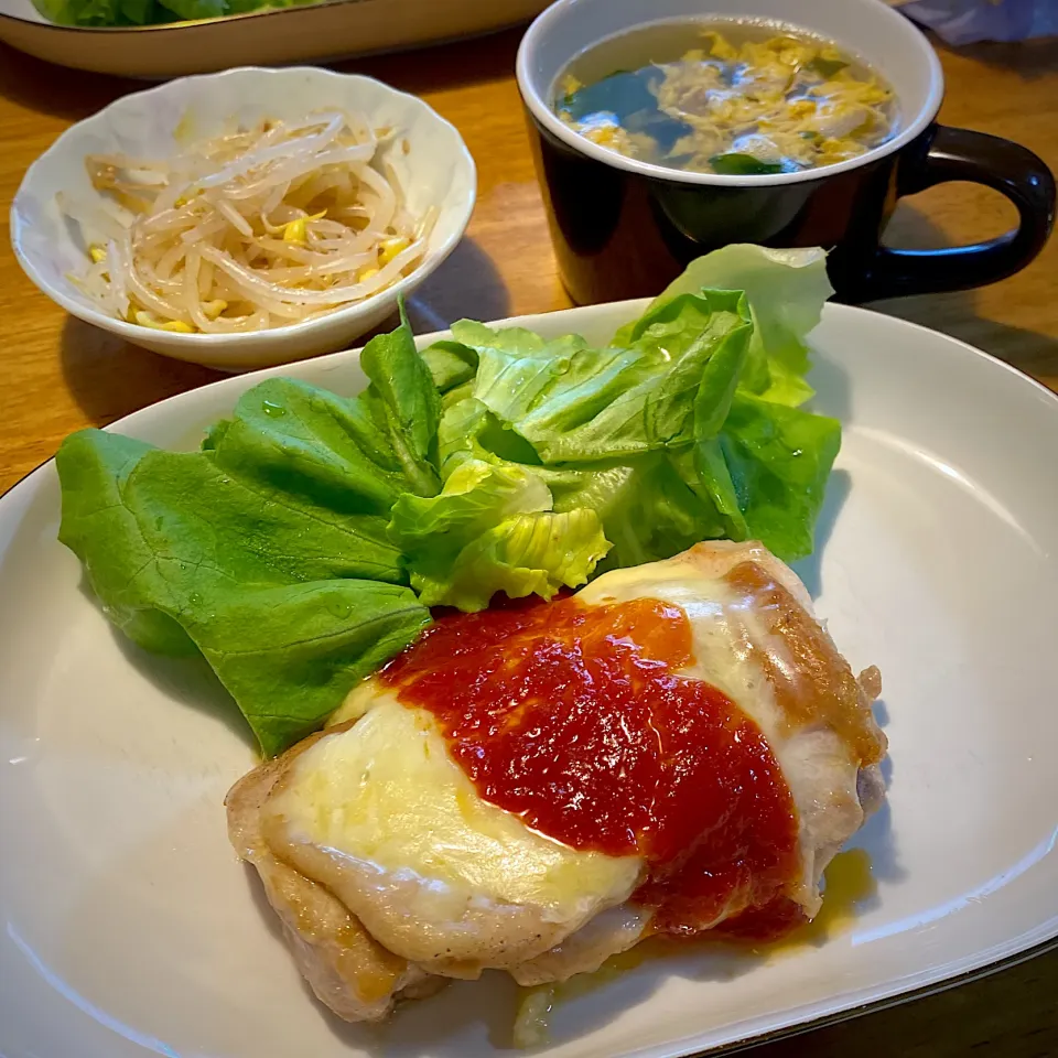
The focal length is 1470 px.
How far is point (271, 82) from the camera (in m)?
0.43
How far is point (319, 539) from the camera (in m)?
0.32
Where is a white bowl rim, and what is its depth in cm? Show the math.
Position in the image: (267, 333)
Opposite edges: (19, 263), (475, 194)
Size in the image = √((475 − 19)² + (263 − 194)²) = 461 px
Real size ≈ 11.4 cm
Depth = focal length × real size / size in the image = 1470 × 11.4 / 461 = 36.4 cm
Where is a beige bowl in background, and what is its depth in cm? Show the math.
Position in the image: (206, 117)
Opposite edges: (11, 223), (474, 170)
Size in the image = √((474 − 11)² + (223 − 170)²) = 466 px
Real size ≈ 13.1 cm
Depth = focal length × real size / size in the image = 1470 × 13.1 / 466 = 41.3 cm
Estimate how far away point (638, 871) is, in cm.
27.4
